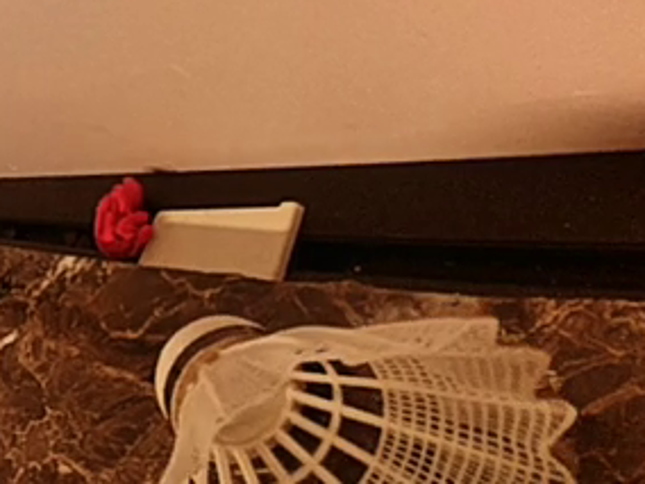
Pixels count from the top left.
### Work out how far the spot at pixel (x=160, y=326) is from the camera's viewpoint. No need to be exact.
8 inches

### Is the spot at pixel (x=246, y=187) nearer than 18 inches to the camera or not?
yep

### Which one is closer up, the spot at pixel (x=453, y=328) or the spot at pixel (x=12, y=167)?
the spot at pixel (x=453, y=328)

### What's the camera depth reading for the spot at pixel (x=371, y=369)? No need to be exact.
5 inches

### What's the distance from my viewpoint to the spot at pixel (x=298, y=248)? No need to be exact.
8 inches

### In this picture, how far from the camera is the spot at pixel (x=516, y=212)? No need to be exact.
6 inches

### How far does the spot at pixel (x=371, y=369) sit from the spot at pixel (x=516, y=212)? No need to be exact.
2 inches

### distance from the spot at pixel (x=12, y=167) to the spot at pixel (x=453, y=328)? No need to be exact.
9 inches

